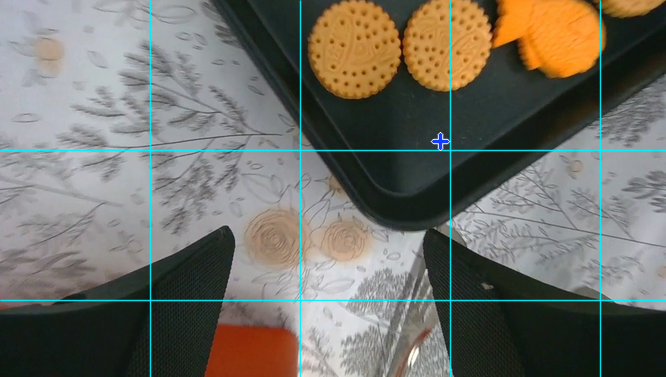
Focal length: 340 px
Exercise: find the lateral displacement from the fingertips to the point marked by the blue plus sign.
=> Right: 6.4 cm
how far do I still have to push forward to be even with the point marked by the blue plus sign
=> 6.8 cm
